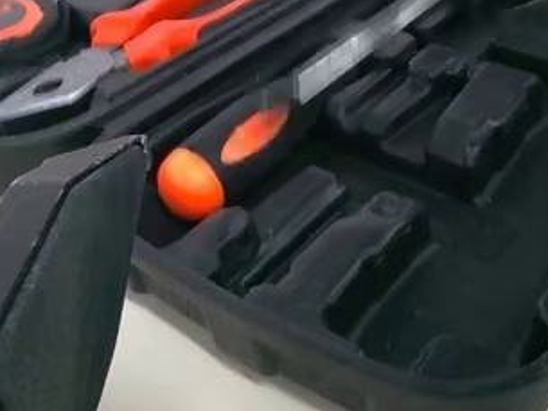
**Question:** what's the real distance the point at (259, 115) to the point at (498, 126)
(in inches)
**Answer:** 2.8

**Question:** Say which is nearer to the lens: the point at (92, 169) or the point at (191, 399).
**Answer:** point at (92, 169)

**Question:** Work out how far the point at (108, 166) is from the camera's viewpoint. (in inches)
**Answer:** 3.5

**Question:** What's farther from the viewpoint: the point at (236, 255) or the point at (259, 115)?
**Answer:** point at (259, 115)

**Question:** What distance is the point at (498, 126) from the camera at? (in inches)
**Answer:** 8.0

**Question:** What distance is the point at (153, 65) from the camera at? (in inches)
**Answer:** 9.1

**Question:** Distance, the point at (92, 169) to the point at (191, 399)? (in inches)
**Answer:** 3.6

